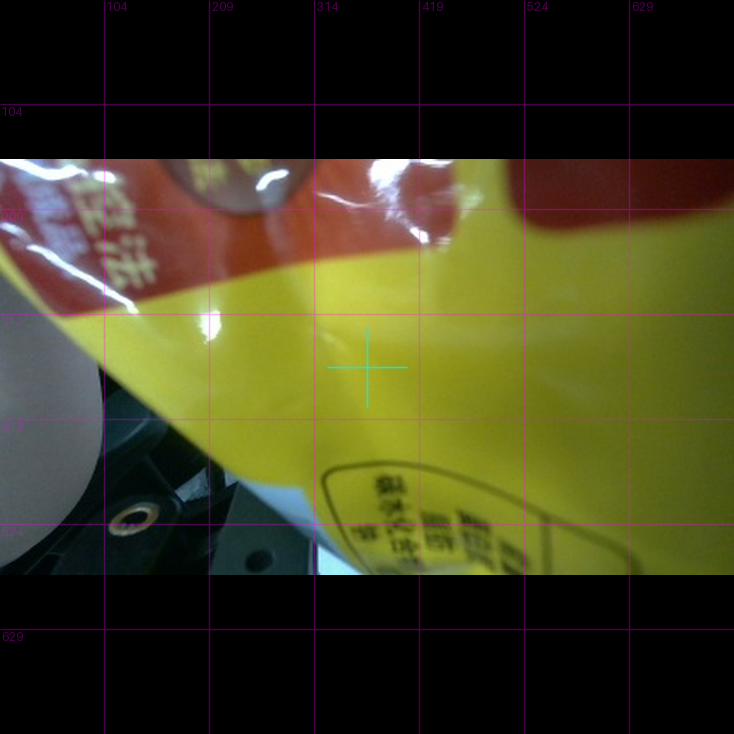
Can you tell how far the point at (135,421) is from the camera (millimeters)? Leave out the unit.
268
